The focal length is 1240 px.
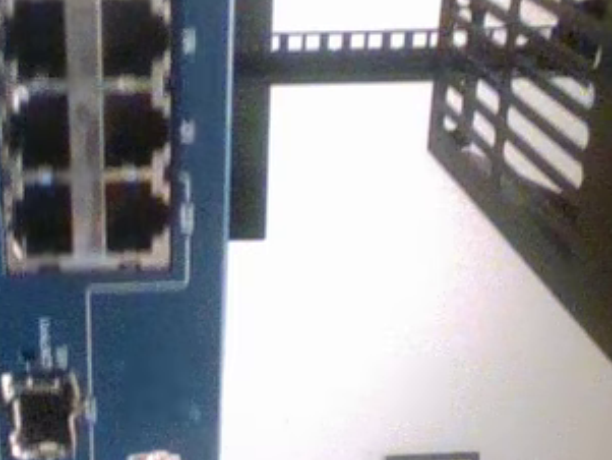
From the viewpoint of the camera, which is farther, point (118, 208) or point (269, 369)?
point (269, 369)

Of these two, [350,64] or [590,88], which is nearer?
[590,88]

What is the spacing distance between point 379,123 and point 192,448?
2.627 m

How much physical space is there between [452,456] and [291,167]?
2.644ft

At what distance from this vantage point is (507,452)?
3.003 m

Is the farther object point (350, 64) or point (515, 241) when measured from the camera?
point (350, 64)

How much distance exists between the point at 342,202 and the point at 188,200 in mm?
2651

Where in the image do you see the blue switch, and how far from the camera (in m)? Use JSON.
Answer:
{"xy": [127, 143], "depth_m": 0.190}

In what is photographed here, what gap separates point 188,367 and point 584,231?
27.0 centimetres

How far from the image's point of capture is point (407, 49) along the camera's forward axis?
0.932m

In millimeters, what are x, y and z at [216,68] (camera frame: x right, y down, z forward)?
(-13, -24, 188)

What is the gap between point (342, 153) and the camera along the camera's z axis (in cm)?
281.9

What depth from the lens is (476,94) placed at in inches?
22.57

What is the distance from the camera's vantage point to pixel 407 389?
294.9 cm

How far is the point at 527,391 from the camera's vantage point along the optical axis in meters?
2.978

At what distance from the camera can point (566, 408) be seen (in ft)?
9.827

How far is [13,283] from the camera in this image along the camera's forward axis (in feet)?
0.635

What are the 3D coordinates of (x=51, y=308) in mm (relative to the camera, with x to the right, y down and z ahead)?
(-41, 12, 197)
